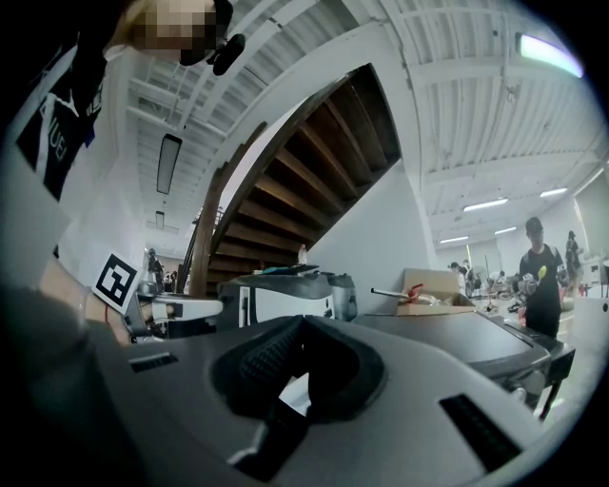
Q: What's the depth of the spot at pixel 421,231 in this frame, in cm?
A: around 137.2 centimetres
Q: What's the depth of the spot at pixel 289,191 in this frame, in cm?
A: around 137.3 centimetres
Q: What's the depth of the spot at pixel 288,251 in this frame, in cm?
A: around 202.1 centimetres
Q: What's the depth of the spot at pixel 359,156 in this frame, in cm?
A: around 132.3 centimetres
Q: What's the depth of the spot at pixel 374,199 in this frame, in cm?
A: around 170.7 centimetres
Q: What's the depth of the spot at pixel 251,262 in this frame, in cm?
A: around 183.2 centimetres
